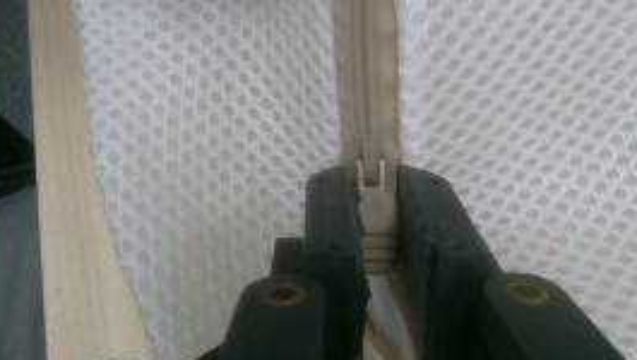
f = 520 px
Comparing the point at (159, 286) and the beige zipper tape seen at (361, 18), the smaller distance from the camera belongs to the beige zipper tape seen at (361, 18).
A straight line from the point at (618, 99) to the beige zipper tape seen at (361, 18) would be 7.1 cm long.
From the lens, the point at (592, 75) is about 12.9 cm away.
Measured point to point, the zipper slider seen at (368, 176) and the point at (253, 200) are 3.8 cm apart.
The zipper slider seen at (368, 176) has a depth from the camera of 9.7 cm.
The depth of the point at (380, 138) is 9.9 cm.
